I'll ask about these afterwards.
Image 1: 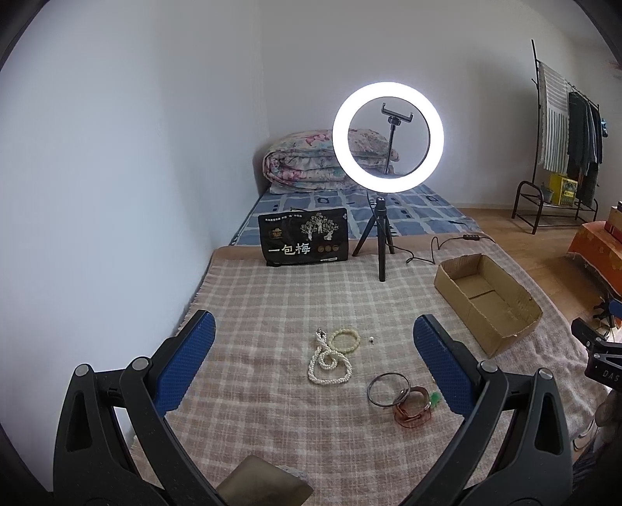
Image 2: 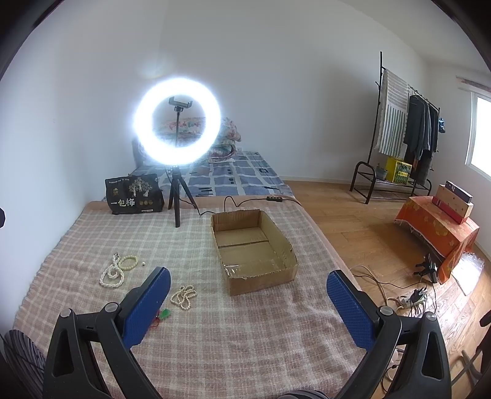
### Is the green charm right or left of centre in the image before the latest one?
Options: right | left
right

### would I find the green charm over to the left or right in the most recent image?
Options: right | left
left

